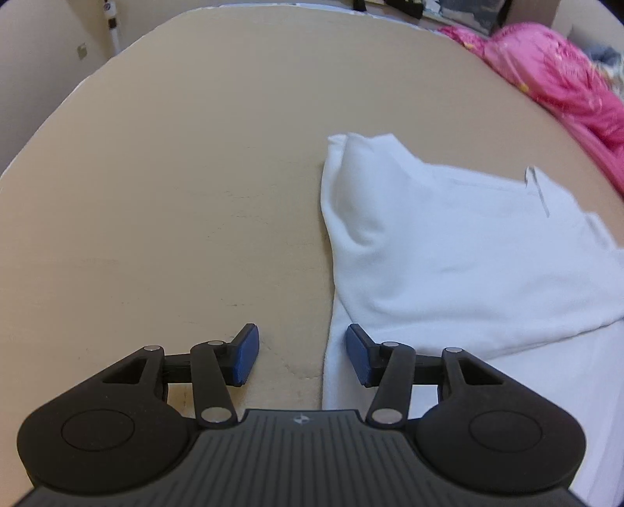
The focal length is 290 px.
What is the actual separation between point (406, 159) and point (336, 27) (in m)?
0.685

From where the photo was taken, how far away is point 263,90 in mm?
347

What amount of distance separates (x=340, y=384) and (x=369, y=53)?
2.113ft

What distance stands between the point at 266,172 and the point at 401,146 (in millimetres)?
137

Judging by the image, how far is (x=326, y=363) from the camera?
0.164 metres

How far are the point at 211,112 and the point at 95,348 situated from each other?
28.7cm

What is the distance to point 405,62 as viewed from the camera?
506mm

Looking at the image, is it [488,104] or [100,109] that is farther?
[488,104]

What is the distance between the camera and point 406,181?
0.238 metres

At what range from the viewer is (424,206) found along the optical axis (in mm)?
231

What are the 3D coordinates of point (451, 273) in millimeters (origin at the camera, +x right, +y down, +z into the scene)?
(109, 9, 194)

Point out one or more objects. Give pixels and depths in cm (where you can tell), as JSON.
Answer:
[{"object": "tan table", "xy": [175, 175], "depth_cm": 24.6}, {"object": "cardboard box", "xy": [542, 14]}, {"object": "white garment", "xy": [448, 253], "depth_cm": 20.9}]

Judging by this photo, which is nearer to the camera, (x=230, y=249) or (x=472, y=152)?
(x=230, y=249)

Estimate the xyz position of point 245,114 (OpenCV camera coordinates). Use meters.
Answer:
(-0.068, -0.175, 0.309)

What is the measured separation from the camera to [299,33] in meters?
0.539

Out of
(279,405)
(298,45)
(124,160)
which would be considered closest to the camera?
(279,405)

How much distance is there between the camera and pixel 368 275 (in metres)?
0.186

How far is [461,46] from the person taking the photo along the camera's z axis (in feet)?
2.802
